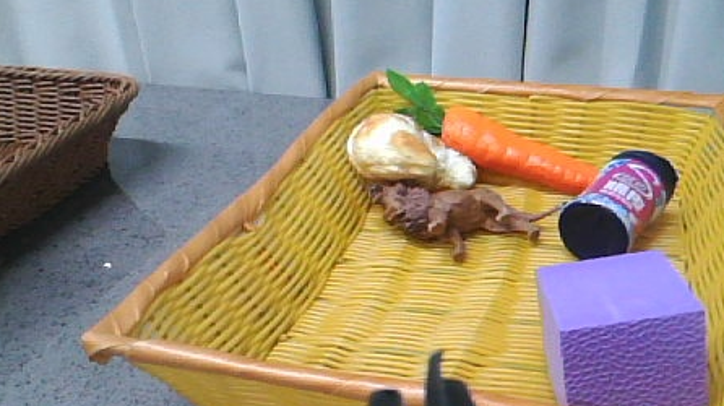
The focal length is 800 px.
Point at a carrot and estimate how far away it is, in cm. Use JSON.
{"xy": [495, 148], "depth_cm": 58.5}
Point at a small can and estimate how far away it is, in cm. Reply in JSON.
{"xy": [603, 221], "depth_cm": 48.5}
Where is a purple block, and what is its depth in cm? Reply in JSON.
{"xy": [625, 320], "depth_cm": 32.8}
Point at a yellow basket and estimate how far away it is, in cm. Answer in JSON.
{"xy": [301, 304], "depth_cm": 45.9}
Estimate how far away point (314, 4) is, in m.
0.764
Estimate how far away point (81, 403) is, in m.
0.410
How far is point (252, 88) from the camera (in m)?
0.820
